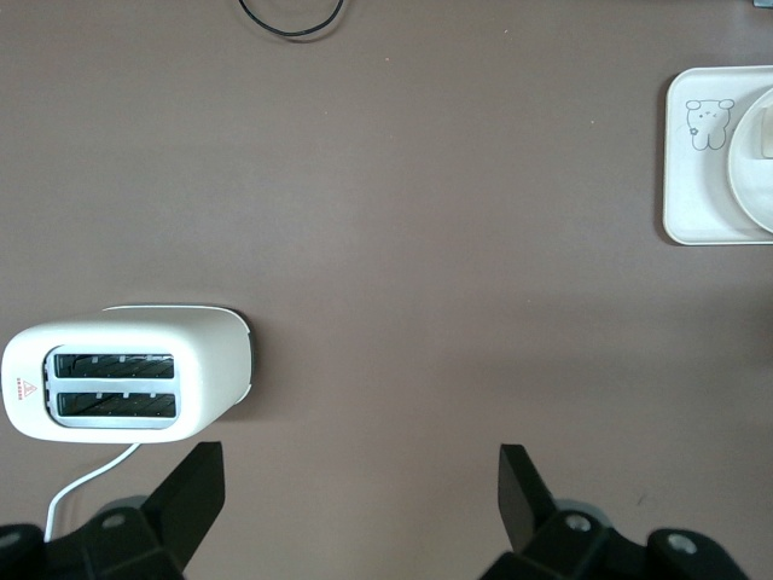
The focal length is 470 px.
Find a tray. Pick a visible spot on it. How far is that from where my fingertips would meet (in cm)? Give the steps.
Where the fingertips would meet: at (360, 472), depth ~ 16.4 cm
Tray: at (687, 181), depth ~ 60.0 cm
Forward = object depth - fingertip depth = 60.0 - 16.4 = 43.6 cm
Right of the fingertips ~ 39.5 cm
Down from the fingertips ~ -20.9 cm
Distance = sqrt(forward**2 + right**2 + down**2) = sqrt(43.6**2 + 39.5**2 + (-20.9)**2) = 62.4 cm
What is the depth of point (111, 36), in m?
0.612
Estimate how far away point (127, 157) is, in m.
0.624
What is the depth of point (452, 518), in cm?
64.8
